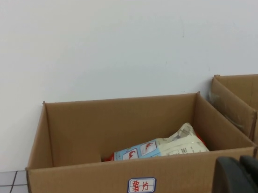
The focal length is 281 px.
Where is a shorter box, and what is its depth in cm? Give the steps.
Position in the image: (95, 185)
Endpoints: (31, 153), (253, 153)
Size in pixels = 253 - 31 = 222 px
True size ≈ 30.1 cm
Distance from the camera = focal length * true size / size in pixels = 281 * 30.1 / 222 = 38.1 cm
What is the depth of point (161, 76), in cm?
55.9
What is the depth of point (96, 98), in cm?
55.3
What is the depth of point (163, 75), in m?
0.56
